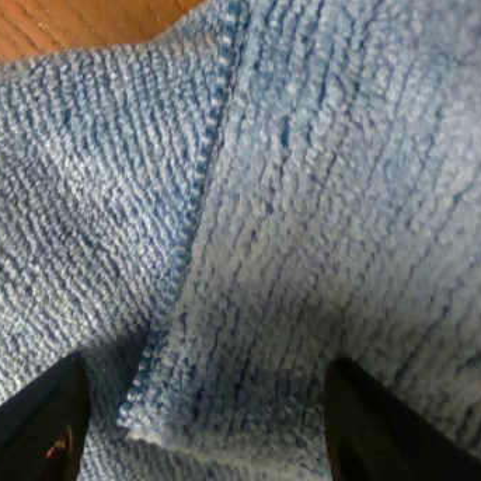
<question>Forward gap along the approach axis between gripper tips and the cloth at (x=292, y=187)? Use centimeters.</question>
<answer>0.8 cm</answer>
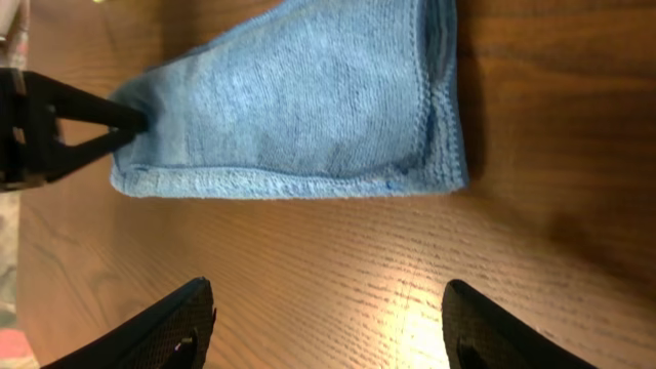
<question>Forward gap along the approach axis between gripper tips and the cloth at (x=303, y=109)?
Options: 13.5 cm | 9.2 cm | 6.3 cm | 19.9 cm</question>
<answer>9.2 cm</answer>
